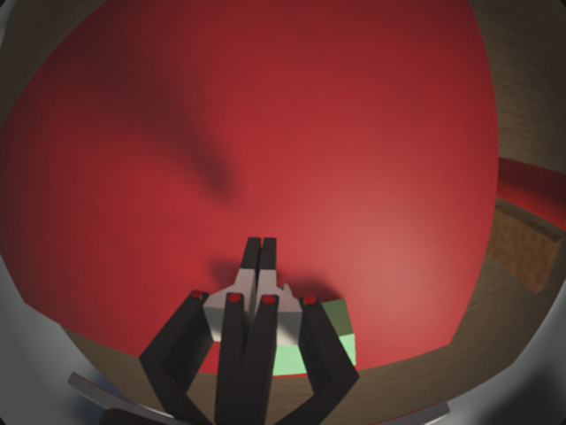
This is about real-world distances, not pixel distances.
distance the spot at column 193, row 251 to the spot at column 485, row 160: 27.9 centimetres.
the spot at column 122, row 143 distance from the spot at column 240, row 171: 11.5 centimetres.
depth of the spot at column 485, row 160: 13.2 centimetres.
the spot at column 468, row 282 vs the spot at column 356, row 11 nearer camera: The spot at column 356, row 11.
the spot at column 193, row 251 depth value: 17.7 centimetres.
